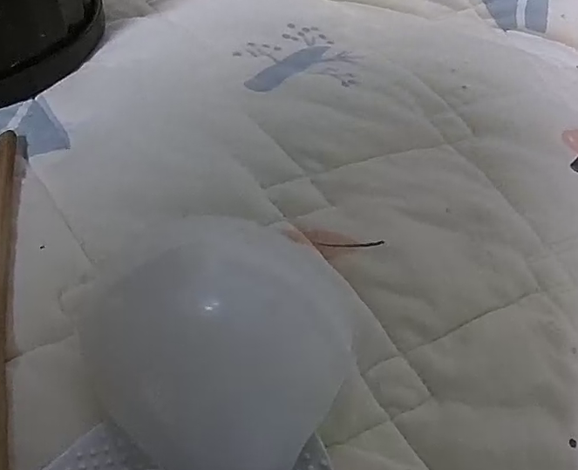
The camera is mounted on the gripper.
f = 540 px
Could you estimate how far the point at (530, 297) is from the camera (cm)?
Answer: That's 17 cm.
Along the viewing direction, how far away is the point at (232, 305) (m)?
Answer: Roughly 0.15 m.
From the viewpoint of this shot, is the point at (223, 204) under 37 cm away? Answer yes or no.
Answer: yes
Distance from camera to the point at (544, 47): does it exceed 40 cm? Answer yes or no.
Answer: no
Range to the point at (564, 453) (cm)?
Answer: 14 cm from the camera.
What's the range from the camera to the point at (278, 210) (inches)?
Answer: Its depth is about 7 in.
